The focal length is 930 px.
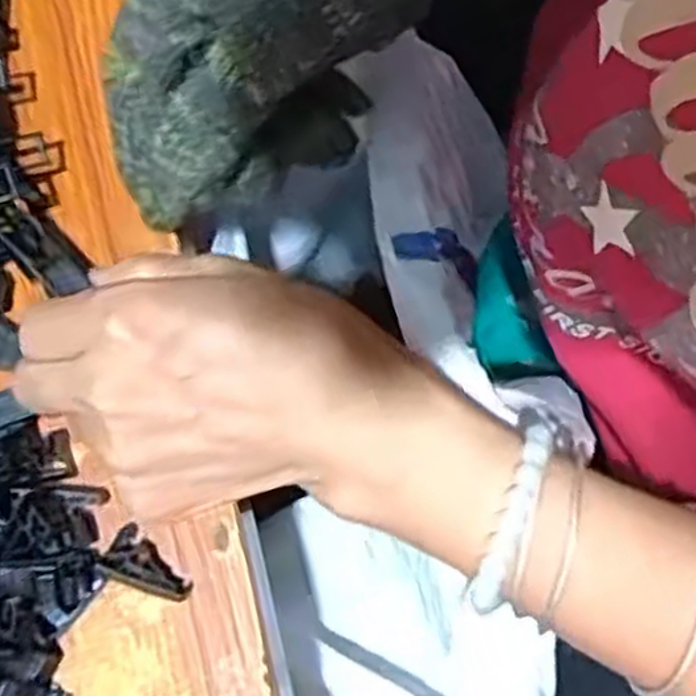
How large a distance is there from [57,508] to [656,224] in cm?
20.7

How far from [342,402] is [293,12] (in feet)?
0.374

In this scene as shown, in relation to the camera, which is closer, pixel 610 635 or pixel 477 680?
pixel 610 635

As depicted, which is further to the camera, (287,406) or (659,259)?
(287,406)

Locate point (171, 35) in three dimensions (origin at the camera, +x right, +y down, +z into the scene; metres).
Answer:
(-0.053, -0.094, 0.277)

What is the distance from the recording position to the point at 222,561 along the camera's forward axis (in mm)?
317

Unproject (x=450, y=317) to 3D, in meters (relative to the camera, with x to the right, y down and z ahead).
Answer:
(0.035, -0.011, 0.317)

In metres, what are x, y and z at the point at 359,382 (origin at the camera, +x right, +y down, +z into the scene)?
(0.004, 0.009, 0.265)

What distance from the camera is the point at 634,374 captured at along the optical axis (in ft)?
1.051

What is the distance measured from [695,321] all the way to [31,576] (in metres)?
0.215

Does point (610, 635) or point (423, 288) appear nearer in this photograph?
point (610, 635)

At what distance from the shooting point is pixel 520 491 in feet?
0.866

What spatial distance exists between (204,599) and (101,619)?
3.4 centimetres

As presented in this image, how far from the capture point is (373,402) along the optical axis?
0.870 feet

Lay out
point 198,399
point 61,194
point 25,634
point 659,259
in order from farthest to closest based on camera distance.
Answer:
point 61,194
point 25,634
point 198,399
point 659,259

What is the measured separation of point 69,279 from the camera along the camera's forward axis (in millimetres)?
317

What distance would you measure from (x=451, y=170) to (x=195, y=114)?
11.4 cm

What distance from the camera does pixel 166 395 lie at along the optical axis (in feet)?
0.842

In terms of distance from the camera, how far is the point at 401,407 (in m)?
0.266

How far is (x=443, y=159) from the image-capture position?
0.352 metres

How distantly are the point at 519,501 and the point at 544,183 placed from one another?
0.093m

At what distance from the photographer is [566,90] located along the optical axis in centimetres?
25.1

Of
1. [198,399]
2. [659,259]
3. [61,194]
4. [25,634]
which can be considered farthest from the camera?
[61,194]
